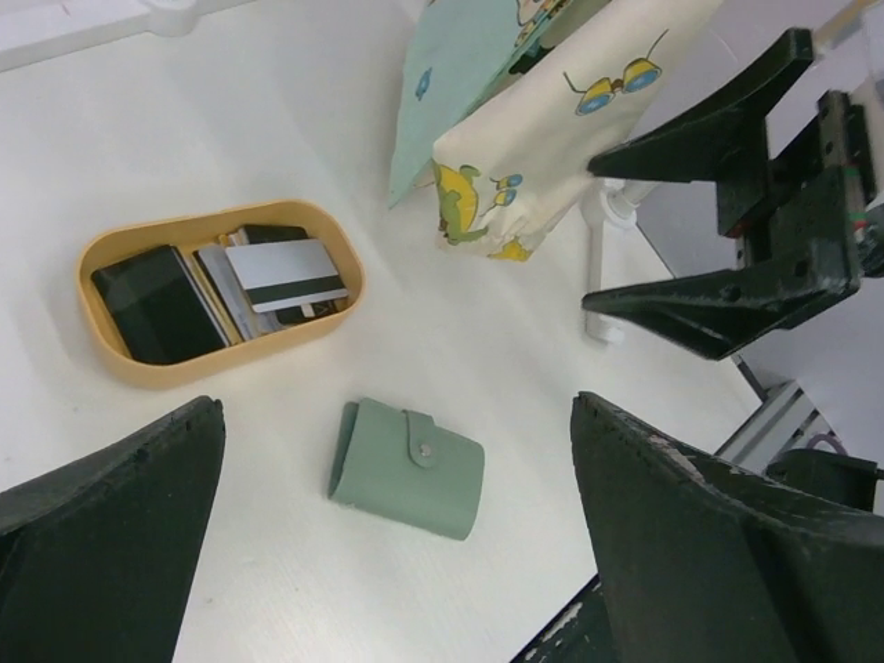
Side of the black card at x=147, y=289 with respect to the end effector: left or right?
left
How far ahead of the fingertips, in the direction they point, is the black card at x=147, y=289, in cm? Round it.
19 centimetres
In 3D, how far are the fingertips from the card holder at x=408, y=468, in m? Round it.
0.28 metres
